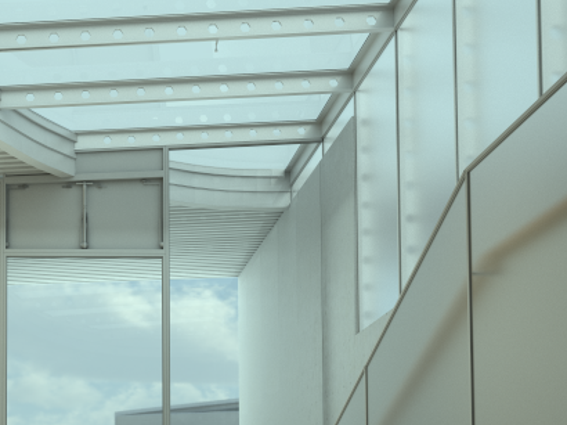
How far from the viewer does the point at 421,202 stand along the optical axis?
426 inches

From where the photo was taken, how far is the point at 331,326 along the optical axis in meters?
14.1

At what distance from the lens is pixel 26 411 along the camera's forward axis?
45.1 ft

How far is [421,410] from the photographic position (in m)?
4.86

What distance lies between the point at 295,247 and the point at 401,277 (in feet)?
12.0

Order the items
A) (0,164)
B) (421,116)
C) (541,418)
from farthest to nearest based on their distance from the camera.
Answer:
(0,164) > (421,116) > (541,418)

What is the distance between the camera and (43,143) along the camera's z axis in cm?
1396

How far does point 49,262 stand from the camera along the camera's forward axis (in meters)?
14.3

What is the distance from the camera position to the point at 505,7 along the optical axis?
29.6 feet

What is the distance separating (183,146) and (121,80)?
1.96 metres

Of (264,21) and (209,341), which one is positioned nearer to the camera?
(264,21)

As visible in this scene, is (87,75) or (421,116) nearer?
(421,116)

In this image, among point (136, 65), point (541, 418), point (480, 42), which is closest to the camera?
point (541, 418)

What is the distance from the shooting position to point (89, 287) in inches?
562

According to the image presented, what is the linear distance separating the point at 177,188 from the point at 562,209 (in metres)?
11.4

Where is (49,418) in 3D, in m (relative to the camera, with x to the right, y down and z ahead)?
(-2.79, 2.42, 13.78)

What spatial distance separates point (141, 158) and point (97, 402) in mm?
3056

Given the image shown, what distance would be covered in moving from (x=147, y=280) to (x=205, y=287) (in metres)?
0.72

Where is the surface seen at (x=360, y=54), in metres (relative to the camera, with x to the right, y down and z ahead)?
(0.76, -1.58, 13.13)

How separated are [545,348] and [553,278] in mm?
205

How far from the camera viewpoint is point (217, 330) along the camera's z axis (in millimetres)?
14409

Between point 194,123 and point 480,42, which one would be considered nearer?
point 480,42

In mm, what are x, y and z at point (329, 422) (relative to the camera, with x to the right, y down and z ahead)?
(567, 2472, 13967)
